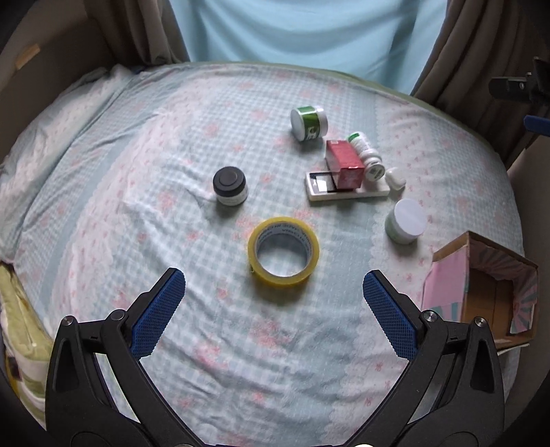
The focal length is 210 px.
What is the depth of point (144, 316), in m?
0.068
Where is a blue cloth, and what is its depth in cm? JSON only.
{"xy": [377, 47], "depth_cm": 60.6}
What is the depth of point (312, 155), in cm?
40.7
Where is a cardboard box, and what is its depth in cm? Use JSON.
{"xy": [346, 168], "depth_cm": 30.9}
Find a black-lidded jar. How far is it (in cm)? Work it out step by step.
Location: (230, 180)
Opposite edges: (226, 166), (234, 205)
Size in the image = √((234 - 226)² + (205 - 166)²) = 40 px
Real size ≈ 6.5 cm
Depth = focal length · real size / size in the image = 210 · 6.5 / 40 = 34.1 cm
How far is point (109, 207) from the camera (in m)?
0.348
